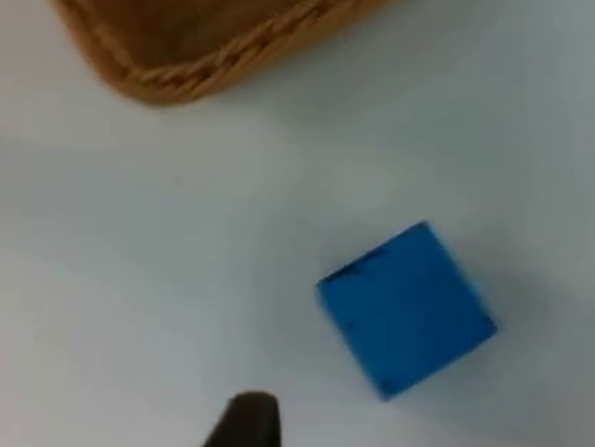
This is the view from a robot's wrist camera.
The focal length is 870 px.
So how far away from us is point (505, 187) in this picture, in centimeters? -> Roughly 38.2 centimeters.
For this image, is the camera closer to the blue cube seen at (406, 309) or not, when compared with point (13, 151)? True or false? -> true
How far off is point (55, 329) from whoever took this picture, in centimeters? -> Roughly 37.8 centimeters from the viewpoint.
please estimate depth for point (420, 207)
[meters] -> Around 0.382 meters.
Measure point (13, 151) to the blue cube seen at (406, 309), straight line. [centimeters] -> About 19.6 centimeters, straight-line.
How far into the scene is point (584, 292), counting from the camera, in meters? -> Close to 0.368 meters.
